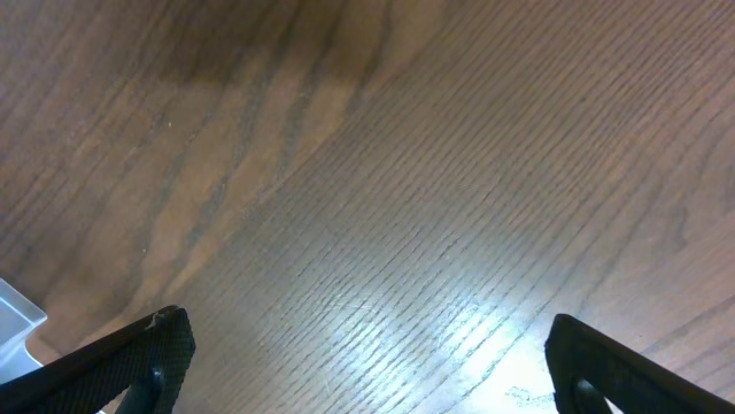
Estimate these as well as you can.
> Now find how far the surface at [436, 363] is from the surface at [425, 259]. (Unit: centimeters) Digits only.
6.5
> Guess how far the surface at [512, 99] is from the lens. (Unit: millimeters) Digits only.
187
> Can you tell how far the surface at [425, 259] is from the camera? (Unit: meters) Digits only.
0.203
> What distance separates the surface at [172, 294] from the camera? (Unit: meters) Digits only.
0.206
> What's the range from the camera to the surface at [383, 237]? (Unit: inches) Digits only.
7.9
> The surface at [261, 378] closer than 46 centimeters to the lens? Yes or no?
Yes.
